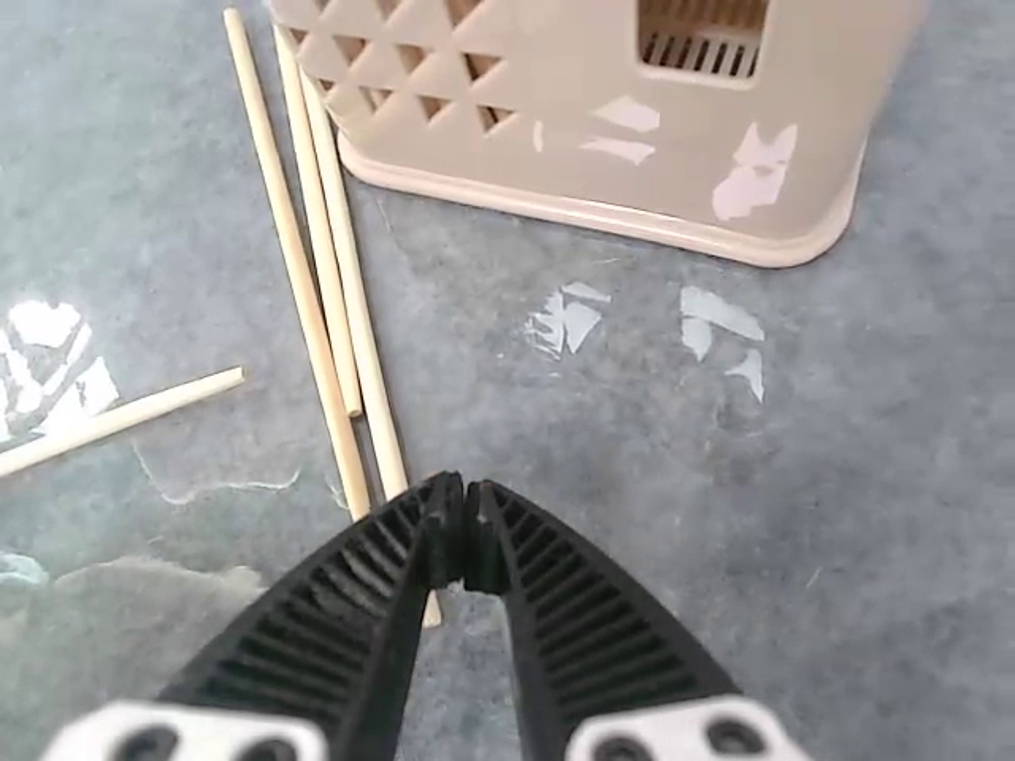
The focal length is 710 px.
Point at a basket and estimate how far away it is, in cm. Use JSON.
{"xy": [635, 111], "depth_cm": 15.3}
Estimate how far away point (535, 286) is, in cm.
19.4
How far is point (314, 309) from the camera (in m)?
0.198
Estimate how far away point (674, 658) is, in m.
0.087
